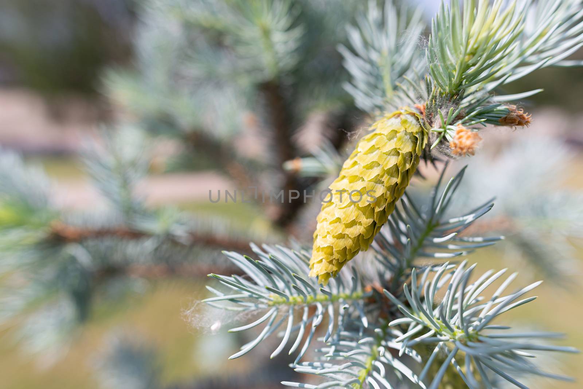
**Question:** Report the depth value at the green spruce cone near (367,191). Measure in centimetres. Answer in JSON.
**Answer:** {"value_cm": 14.4}

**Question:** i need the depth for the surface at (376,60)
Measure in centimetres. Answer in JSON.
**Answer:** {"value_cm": 20.2}

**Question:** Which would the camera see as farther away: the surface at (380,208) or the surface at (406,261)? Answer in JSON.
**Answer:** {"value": "surface at (406,261)"}

